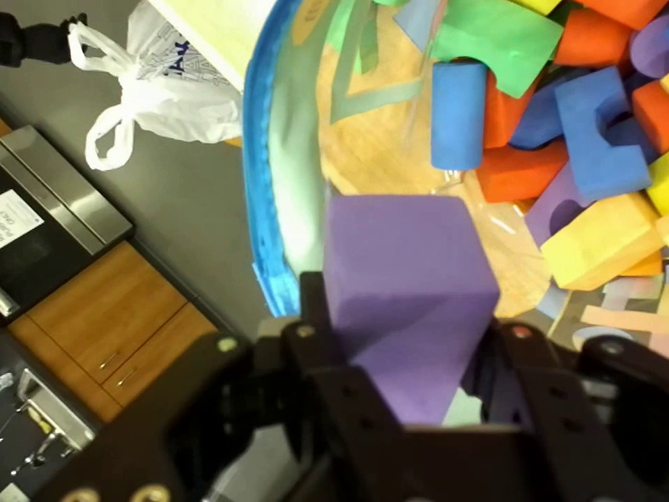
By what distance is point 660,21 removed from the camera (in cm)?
30.9

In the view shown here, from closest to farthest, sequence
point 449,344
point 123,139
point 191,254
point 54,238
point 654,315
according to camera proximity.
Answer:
point 449,344 → point 654,315 → point 123,139 → point 54,238 → point 191,254

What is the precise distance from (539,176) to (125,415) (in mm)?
386

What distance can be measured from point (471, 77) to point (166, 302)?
8.298 ft

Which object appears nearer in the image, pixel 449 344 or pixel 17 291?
pixel 449 344

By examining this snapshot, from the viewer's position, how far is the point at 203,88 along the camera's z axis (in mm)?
831

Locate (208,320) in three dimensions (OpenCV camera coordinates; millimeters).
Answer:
(-694, 380, 2752)

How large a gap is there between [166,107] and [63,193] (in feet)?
6.457

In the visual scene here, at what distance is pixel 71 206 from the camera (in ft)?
8.029

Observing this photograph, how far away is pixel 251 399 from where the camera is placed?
11.4 centimetres

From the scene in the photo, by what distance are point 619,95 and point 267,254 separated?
244 millimetres

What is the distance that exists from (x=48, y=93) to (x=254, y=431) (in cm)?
278.6

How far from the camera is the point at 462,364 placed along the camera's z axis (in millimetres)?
145

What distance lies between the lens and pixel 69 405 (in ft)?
7.066

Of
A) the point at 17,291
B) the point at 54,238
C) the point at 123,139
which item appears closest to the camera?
the point at 123,139

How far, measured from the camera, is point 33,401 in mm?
2309

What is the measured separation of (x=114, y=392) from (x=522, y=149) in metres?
2.331

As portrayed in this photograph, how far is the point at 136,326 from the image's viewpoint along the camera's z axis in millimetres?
2489

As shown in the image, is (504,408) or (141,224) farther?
(141,224)

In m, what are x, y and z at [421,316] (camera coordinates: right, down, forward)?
(0.021, 0.016, 0.129)

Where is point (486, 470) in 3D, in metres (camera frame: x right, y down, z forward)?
(0.025, 0.036, 0.087)

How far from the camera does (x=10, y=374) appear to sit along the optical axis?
2.258 metres

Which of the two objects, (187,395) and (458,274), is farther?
(458,274)
